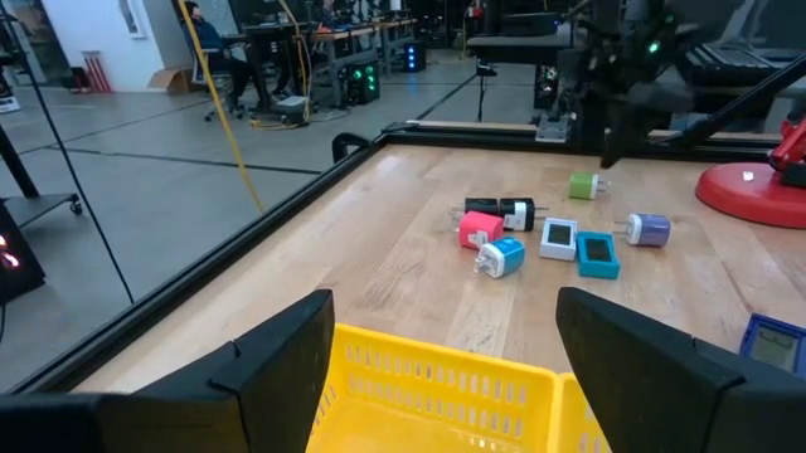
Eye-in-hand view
From the lens, the blue block seen at (x=600, y=266) is about 38.4 cm away.
For alignment with the blue block seen at (x=600, y=266), the direction of travel is right.
